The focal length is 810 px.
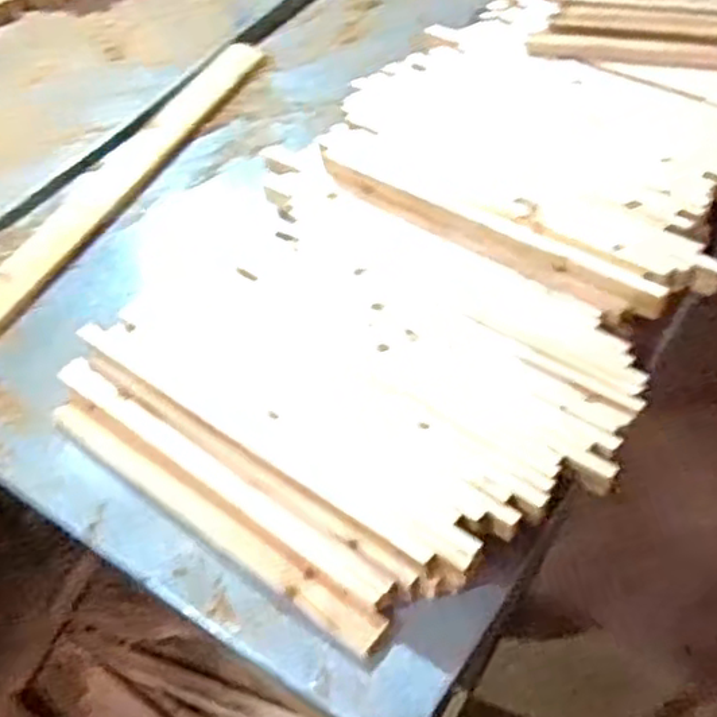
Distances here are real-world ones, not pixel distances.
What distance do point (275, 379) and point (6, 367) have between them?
1.283ft

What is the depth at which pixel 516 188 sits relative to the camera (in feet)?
3.540

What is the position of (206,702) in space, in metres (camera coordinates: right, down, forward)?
(-0.264, 0.599, 1.357)

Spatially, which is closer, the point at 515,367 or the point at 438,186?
the point at 515,367

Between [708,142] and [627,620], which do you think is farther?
[627,620]

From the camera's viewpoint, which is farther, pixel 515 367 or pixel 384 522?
pixel 515 367

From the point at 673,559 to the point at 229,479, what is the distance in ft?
3.383

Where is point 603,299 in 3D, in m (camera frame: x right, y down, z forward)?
(0.290, -0.068, 0.973)

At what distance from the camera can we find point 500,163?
110.5 cm

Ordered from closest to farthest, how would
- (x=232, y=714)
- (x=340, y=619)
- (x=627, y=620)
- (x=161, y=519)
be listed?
(x=340, y=619)
(x=161, y=519)
(x=232, y=714)
(x=627, y=620)

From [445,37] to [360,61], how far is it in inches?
8.22

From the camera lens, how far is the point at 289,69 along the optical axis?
4.809 feet

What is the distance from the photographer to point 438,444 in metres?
0.851

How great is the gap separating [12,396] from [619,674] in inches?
46.28

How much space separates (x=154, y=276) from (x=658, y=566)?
1.087 metres

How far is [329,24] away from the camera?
5.073 feet

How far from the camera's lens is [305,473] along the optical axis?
2.809ft

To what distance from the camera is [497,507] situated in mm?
797

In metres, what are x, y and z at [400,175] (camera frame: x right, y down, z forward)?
(0.057, -0.246, 1.115)

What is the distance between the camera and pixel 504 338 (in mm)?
934

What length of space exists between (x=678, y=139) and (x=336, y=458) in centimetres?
61.5

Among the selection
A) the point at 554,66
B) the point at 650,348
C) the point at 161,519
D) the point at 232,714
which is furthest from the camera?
the point at 232,714

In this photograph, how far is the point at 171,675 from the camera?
4.556 ft
